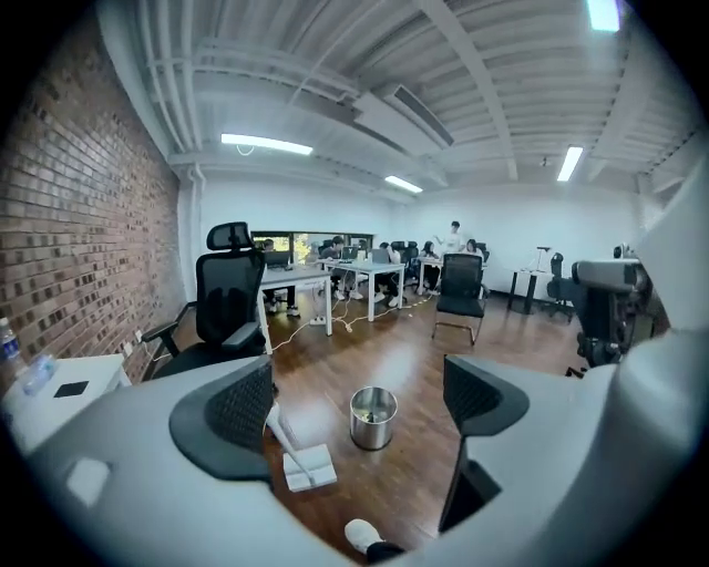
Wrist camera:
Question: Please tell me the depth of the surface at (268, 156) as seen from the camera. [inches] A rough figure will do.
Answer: The surface at (268, 156) sits about 88 inches away.

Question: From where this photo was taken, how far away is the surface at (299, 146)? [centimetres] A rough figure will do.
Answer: Close to 178 centimetres.

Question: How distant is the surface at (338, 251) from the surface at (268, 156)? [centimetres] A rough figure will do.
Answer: Around 208 centimetres, point to point.

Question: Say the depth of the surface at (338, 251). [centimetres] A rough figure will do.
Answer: 309 centimetres, roughly.

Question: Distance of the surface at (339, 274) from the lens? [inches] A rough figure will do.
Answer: Approximately 122 inches.

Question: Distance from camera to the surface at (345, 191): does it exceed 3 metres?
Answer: Yes.

